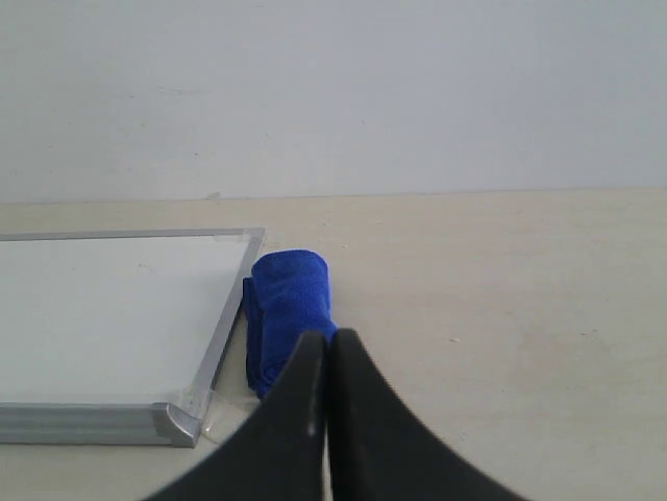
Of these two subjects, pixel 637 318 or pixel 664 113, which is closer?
pixel 637 318

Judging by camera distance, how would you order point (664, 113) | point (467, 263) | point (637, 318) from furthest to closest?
point (664, 113) → point (467, 263) → point (637, 318)

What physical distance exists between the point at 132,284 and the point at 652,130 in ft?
2.022

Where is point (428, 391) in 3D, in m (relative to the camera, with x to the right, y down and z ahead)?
(0.069, 0.116, 0.368)

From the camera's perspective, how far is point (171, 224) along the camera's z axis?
66.2 cm

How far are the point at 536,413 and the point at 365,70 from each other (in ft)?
1.395

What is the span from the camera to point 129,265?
1.763 ft

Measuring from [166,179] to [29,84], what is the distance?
202 millimetres

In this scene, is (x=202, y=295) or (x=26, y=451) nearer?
(x=26, y=451)

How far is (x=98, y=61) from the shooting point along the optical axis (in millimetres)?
643

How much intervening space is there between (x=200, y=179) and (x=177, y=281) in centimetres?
24.6

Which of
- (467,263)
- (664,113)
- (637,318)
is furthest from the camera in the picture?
(664,113)

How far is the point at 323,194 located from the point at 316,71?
0.544 feet

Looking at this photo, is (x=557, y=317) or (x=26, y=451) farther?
(x=557, y=317)

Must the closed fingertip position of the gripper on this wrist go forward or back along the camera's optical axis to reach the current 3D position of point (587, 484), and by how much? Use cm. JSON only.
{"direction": "forward", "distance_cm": 17.8}

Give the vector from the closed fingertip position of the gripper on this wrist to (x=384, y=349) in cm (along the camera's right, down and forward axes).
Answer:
(4.2, 6.4, 29.2)

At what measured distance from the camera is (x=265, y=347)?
0.361m

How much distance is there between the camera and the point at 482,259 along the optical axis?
20.62 inches

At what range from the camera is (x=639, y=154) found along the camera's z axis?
0.638m

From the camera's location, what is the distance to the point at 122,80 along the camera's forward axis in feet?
2.144

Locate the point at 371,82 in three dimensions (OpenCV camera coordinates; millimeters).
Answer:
(48, -178, 624)

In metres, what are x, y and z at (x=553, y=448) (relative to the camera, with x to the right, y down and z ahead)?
(0.137, 0.135, 0.322)

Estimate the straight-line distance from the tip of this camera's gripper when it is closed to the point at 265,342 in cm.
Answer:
25.2

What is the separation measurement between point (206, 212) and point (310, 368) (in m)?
0.618

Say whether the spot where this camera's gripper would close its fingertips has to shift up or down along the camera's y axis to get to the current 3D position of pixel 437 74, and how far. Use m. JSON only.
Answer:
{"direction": "up", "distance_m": 0.216}

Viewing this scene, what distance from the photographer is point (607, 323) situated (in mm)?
421

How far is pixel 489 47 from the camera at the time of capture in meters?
0.593
